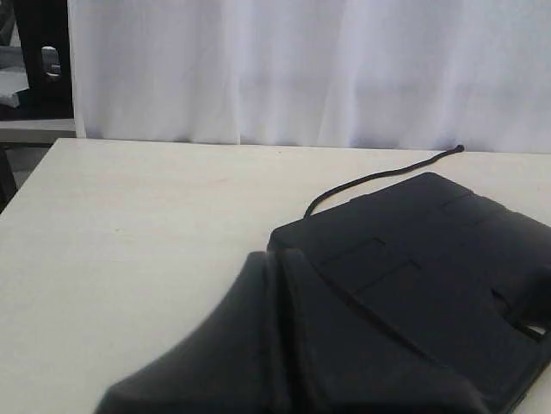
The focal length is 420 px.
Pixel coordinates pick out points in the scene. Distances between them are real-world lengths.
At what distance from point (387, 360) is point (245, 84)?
0.592 m

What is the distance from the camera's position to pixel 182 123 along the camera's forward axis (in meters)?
0.645

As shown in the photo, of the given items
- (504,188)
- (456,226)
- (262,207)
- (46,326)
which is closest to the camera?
(46,326)

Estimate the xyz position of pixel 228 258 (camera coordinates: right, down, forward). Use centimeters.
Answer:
(-4.6, 7.1, 43.0)

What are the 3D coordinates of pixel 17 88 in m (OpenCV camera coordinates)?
(-0.431, -0.167, 0.721)

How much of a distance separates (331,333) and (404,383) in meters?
0.019

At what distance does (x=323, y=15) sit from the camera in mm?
583

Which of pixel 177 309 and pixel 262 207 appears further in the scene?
pixel 262 207

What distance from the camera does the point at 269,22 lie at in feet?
1.908

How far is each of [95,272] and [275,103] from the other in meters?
0.365

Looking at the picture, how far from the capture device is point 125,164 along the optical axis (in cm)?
58.6

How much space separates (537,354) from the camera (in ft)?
0.933

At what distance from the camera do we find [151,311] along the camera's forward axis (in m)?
0.360

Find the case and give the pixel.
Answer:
[430,268]

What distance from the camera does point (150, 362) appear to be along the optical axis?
0.316 meters

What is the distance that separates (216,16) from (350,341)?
56.2 cm

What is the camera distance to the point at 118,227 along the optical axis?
459 mm

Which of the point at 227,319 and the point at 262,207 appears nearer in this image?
the point at 227,319
